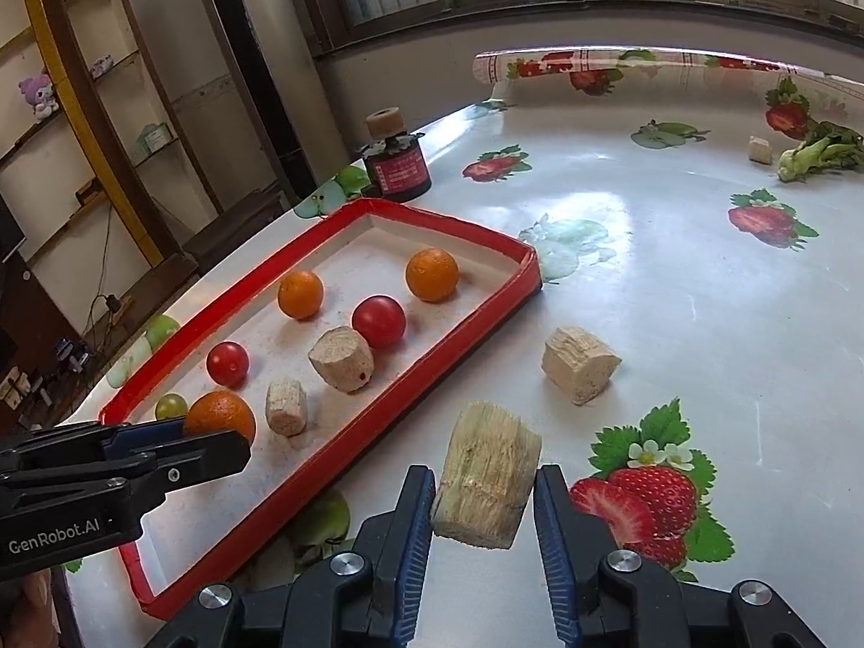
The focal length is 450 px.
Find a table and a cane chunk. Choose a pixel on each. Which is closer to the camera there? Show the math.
Table: at (723, 314), depth ≈ 23.1 cm
Cane chunk: at (488, 484), depth ≈ 11.5 cm
Compare the depths: 11.5 < 23.1
Answer: cane chunk
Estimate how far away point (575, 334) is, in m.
0.212
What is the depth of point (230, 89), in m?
1.550
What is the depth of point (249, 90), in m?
1.429
